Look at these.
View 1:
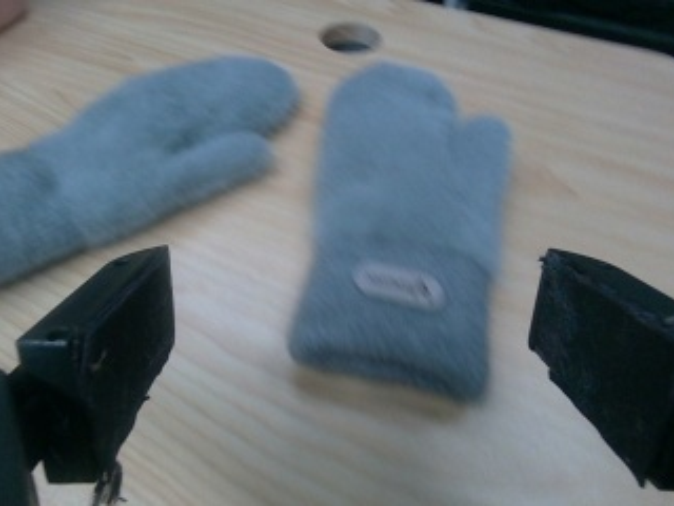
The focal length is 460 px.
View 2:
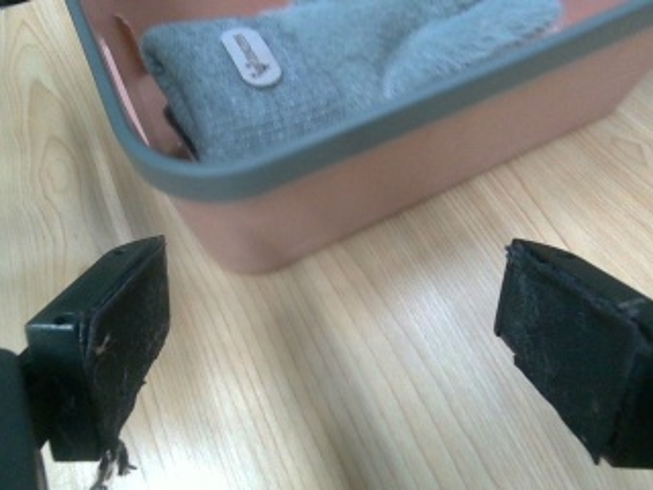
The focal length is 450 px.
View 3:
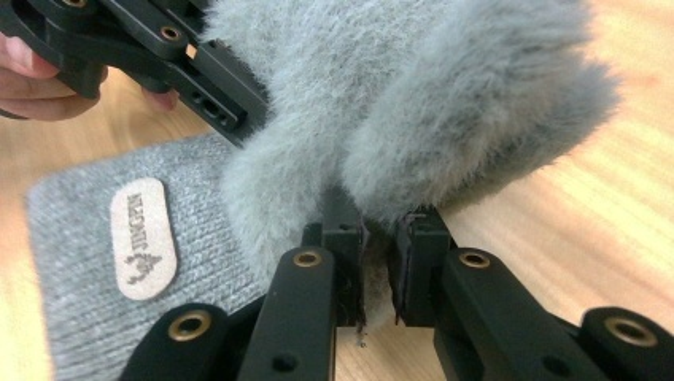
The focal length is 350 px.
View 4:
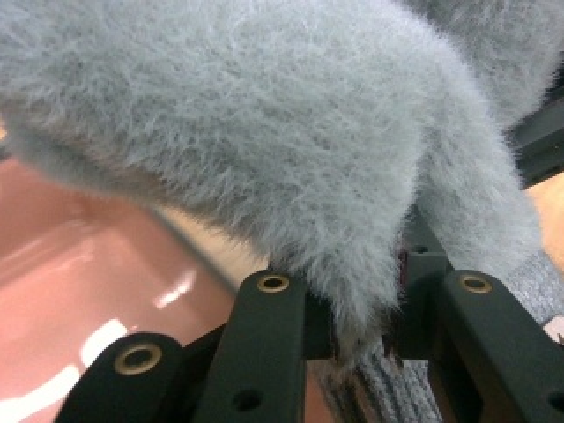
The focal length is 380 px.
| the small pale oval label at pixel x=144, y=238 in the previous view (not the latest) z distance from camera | 0.18 m |
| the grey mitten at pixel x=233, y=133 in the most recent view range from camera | 0.08 m |
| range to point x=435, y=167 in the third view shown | 0.08 m |
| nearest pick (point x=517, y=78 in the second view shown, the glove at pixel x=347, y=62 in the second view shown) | point x=517, y=78 in the second view shown |
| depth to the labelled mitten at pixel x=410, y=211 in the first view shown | 0.22 m |
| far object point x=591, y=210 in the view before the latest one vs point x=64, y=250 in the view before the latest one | point x=64, y=250 in the view before the latest one |
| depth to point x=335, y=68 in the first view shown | 0.35 m |
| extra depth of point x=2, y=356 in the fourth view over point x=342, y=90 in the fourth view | 0.17 m |
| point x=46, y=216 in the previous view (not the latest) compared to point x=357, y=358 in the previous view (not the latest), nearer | point x=357, y=358 in the previous view (not the latest) |
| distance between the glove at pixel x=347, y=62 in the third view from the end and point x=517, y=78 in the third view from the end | 0.07 m |
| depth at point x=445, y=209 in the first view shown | 0.23 m |
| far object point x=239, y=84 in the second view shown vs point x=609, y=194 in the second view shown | point x=609, y=194 in the second view shown |
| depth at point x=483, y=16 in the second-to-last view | 0.07 m |
